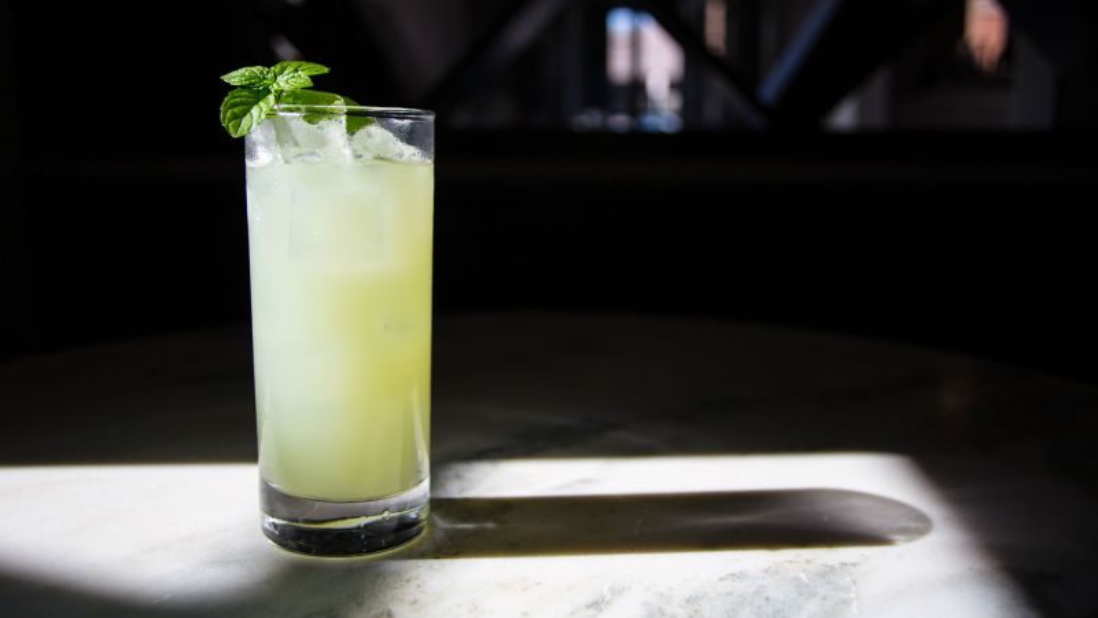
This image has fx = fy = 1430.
The distance separating the tall drinking glass at <341, 324> and the glass rim at <356, 111> is roughly 0.075m.
Lengthwise, the thick glass base comes in at around 0.055m.
In the real world, the longest dimension of the tall drinking glass is about 0.152m.
